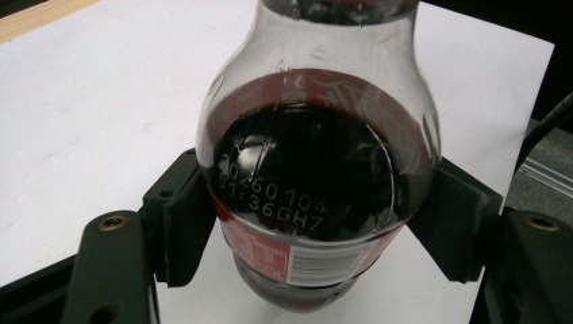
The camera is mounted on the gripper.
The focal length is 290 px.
Tell me which of point (260, 273) and point (204, 259) is more distant from the lens. Point (204, 259)
Need depth of point (150, 91) from the camera. Round it. Say it as you would aloud. Twenty-eight centimetres
What depth would a depth sensor at the camera report for point (276, 173)? Round it. Say it as you would aloud. Seven centimetres
What's the straight distance from point (14, 51) over to point (260, 273)? Round it. Say it as you would aloud. Thirty-nine centimetres
Is point (14, 51) nearer to the camera than point (341, 269), or the other way round? Point (341, 269)
